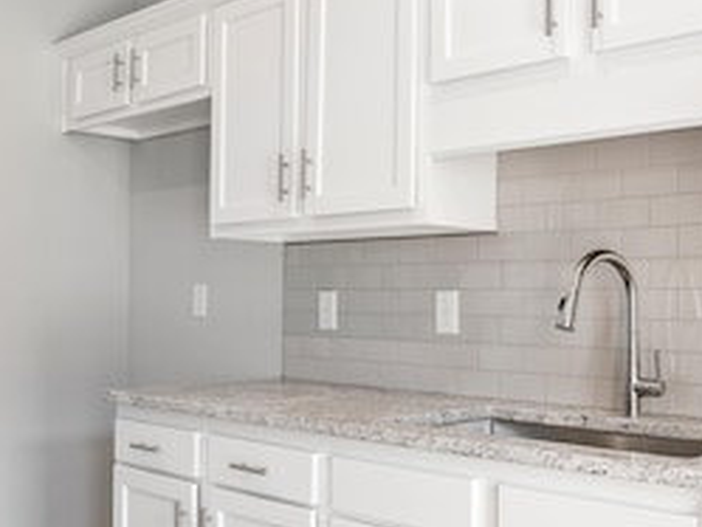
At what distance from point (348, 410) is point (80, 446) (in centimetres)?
197

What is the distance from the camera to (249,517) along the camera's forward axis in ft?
7.91

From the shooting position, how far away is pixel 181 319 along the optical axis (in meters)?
3.84

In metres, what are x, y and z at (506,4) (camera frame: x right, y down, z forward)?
(0.36, -0.60, 2.23)

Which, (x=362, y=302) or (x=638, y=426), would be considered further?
(x=362, y=302)

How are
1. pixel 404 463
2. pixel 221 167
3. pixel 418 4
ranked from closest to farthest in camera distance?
1. pixel 404 463
2. pixel 418 4
3. pixel 221 167

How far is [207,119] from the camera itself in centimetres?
359

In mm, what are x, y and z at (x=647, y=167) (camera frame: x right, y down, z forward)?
(734, -236, 2332)

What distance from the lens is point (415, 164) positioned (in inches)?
96.8

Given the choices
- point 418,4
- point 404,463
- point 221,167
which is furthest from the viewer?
point 221,167

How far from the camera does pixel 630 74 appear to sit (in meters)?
2.00

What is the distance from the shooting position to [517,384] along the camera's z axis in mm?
2593

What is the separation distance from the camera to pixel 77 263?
157 inches

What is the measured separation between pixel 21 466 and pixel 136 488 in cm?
120

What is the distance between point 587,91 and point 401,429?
84cm

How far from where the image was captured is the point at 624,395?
7.65 ft

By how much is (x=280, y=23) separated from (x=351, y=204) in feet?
2.00

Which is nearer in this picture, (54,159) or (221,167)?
(221,167)

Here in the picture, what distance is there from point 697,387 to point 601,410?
10.3 inches

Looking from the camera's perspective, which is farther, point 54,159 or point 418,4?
point 54,159

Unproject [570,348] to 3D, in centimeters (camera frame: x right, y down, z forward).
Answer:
(58, 22, 248)

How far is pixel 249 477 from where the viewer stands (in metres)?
2.41

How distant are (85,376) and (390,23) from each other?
7.22 ft
